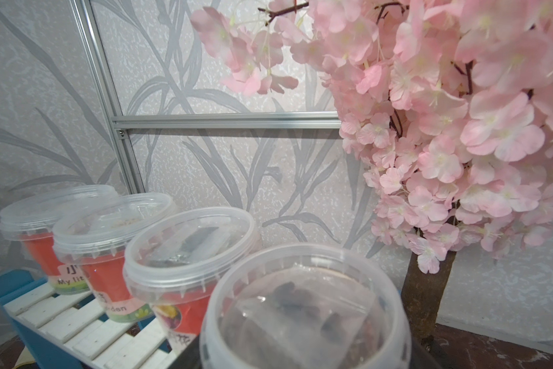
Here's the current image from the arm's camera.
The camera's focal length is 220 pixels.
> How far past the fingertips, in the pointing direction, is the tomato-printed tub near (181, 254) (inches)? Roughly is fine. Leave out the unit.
1
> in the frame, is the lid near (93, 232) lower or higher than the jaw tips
higher
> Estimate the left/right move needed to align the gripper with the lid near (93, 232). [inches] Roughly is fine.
5 left
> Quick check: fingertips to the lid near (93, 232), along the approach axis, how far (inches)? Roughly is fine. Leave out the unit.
2
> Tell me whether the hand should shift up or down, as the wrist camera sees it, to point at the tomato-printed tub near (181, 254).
up
